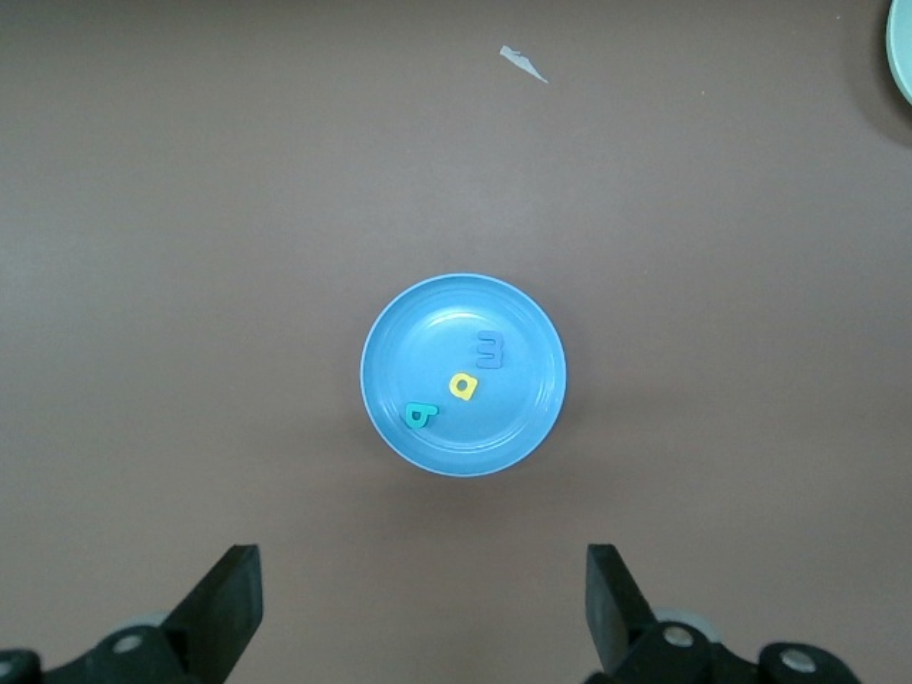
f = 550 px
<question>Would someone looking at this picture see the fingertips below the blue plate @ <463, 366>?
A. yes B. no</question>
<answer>A</answer>
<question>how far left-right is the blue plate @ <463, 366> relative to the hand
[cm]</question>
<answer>Right 1.3 cm.</answer>
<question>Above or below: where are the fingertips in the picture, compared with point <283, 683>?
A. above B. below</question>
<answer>A</answer>
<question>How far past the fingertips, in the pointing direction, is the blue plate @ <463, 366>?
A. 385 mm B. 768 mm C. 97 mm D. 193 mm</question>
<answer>A</answer>
